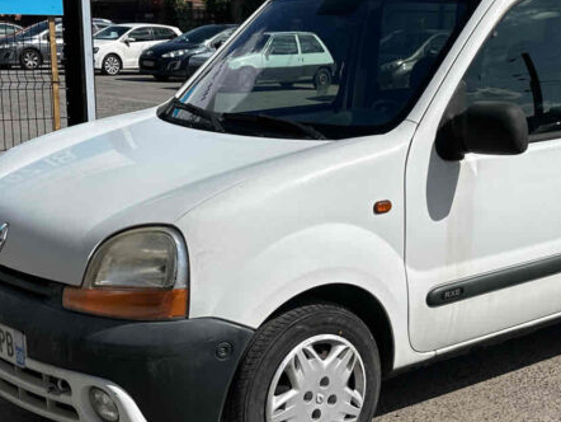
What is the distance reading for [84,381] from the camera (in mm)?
3328

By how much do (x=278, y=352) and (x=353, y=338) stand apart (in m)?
0.34

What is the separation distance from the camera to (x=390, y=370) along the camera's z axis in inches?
153

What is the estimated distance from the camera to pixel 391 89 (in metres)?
4.00

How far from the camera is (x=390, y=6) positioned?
432 centimetres

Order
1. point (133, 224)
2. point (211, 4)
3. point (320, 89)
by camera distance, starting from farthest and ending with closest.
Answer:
point (211, 4)
point (320, 89)
point (133, 224)

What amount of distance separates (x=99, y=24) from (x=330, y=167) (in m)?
30.5

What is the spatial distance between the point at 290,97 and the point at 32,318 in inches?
57.5

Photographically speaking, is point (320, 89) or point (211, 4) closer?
point (320, 89)

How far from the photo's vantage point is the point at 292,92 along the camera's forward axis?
4281 mm

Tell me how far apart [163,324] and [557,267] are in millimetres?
1830

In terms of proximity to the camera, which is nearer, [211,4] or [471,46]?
[471,46]

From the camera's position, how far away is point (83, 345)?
3313 millimetres

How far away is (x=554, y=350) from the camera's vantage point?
5.11 meters

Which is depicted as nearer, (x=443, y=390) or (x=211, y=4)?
(x=443, y=390)

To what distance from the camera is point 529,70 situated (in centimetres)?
414

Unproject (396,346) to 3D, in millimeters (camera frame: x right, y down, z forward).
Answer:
(442, 515, 3819)

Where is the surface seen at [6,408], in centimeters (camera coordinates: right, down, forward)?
(-119, 86, 451)

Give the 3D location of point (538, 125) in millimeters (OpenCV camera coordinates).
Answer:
(1075, -358, 4147)

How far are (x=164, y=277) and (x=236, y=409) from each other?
52 centimetres

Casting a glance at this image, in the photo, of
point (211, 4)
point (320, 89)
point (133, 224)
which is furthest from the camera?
point (211, 4)

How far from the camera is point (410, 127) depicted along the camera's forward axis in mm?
3771

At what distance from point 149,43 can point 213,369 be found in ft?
87.9
